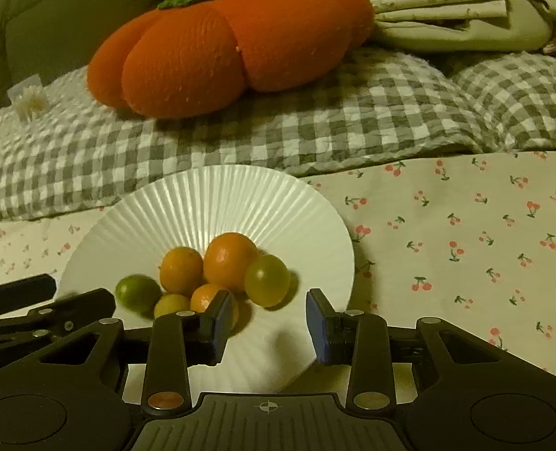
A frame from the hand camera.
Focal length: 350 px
What's the depth to the point at [465, 283] in centimetres? Tell me briefly.
I'd estimate 22.1 cm.
Distance from camera to the white plate seen at [221, 195]: does it exceed 48 cm? Return a boolean.
False
What distance is the point at [417, 156] from the camera at in centimetres? Tell me briefly.
29.8 cm.
